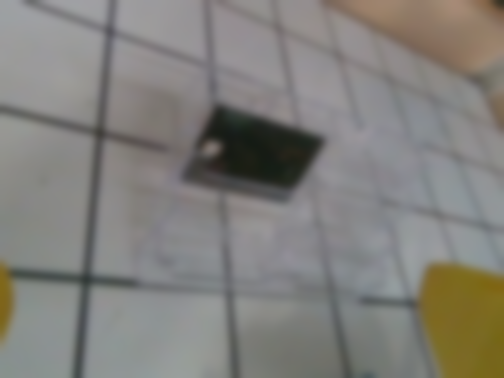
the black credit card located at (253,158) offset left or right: right: 1.0 inches
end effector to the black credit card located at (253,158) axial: 6.2 inches
